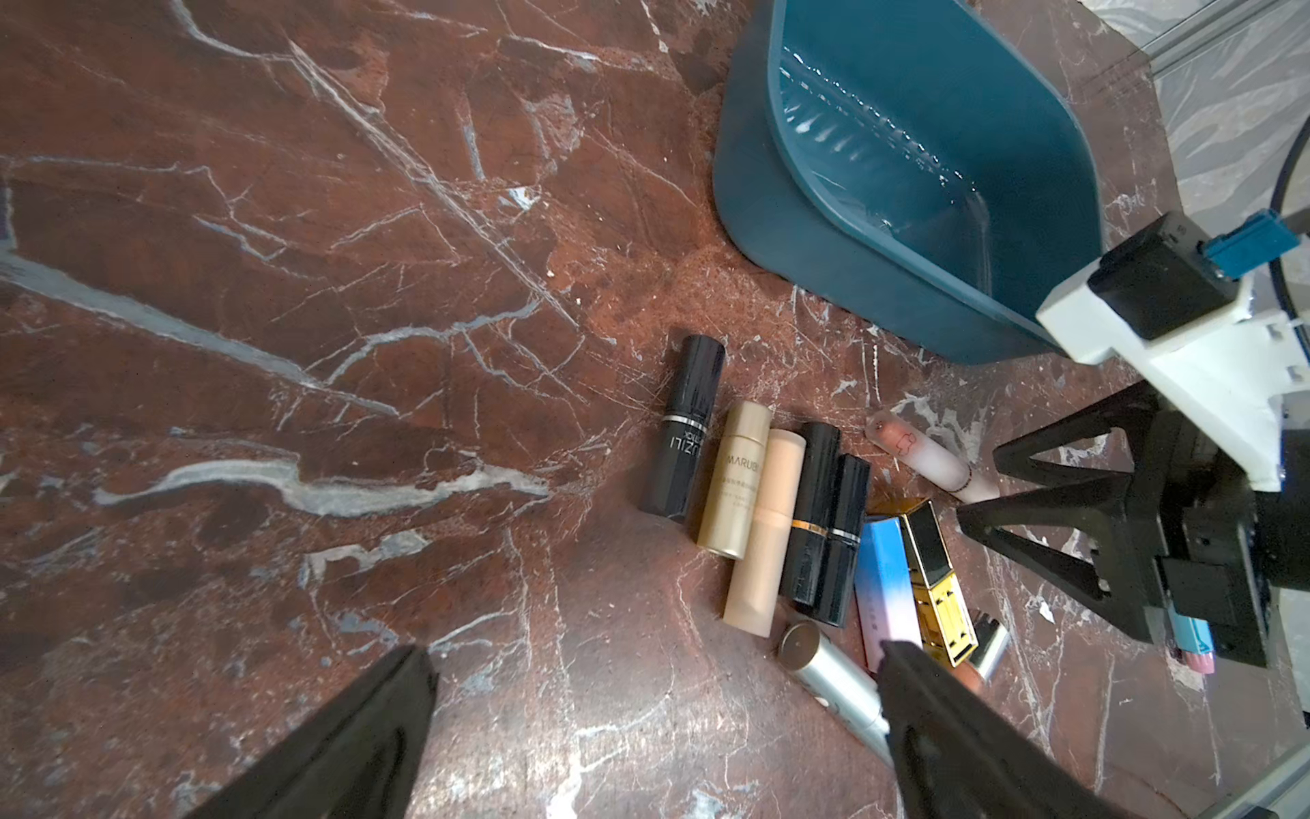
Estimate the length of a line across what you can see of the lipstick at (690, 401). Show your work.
Real size ≈ 7.5 cm
Opposite edges: (661, 515), (708, 336)
Size in the image = √((708 − 661)² + (515 − 336)²) = 185 px
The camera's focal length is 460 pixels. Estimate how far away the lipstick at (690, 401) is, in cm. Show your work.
Depth = focal length × real size ÷ size in the image = 460 × 7.5 ÷ 185 = 18.6 cm
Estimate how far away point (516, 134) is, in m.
0.20
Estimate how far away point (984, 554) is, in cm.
28.3
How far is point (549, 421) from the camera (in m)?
0.18
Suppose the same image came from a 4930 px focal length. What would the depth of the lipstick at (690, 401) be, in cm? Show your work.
Depth = focal length × real size ÷ size in the image = 4930 × 7.5 ÷ 185 = 199.9 cm
